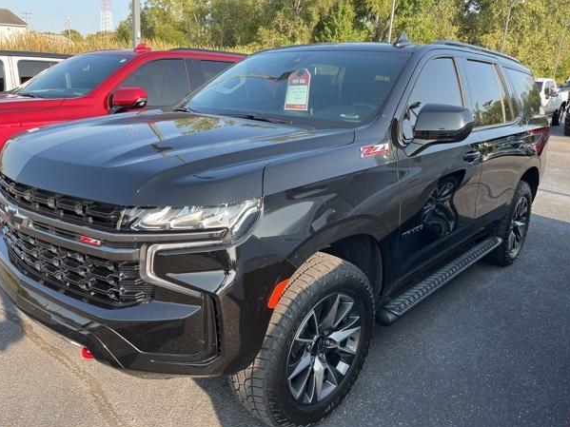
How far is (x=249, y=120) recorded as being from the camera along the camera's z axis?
2992 millimetres

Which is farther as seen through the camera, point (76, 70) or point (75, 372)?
point (76, 70)

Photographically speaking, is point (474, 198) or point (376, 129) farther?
point (474, 198)

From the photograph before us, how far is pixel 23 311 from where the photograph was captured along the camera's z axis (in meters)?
2.32

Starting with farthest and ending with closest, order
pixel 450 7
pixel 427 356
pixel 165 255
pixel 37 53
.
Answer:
pixel 450 7 → pixel 37 53 → pixel 427 356 → pixel 165 255

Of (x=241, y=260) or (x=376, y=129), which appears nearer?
(x=241, y=260)

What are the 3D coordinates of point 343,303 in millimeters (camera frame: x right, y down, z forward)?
(293, 456, 2539)

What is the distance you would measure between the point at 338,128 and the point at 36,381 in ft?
7.14

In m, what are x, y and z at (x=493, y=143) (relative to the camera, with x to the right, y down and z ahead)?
(1.60, -0.54, 3.86)

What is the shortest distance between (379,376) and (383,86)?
67.4 inches

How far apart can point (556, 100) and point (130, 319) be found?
2254cm

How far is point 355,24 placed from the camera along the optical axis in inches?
1646

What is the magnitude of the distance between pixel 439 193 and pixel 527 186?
2145mm

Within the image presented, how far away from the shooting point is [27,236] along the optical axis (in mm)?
2286

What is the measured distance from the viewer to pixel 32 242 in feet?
7.39

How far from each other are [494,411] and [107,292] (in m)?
2.11

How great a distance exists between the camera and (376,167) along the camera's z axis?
2621mm

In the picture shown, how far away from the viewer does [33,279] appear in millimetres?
2285

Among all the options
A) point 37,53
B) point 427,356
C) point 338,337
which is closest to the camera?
point 338,337

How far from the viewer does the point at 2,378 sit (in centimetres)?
280

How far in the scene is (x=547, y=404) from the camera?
9.15ft

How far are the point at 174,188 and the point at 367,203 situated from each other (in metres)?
1.05

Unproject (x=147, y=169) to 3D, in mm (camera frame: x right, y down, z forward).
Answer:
(-537, -172, 1969)
